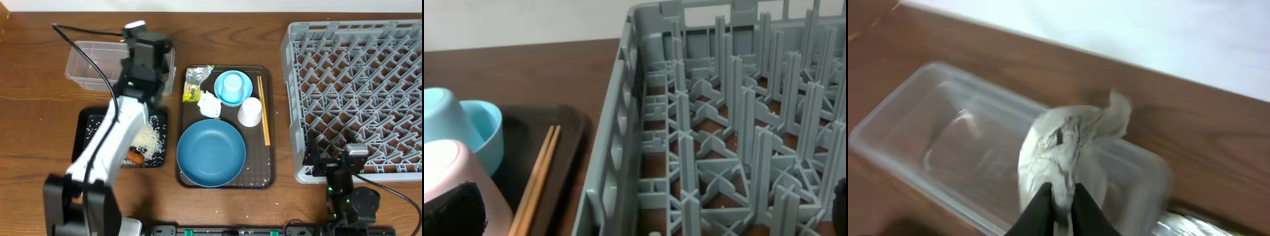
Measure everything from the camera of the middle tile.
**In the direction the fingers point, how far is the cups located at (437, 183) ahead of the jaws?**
Approx. 0.110 m.

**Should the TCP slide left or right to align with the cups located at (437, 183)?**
Left.

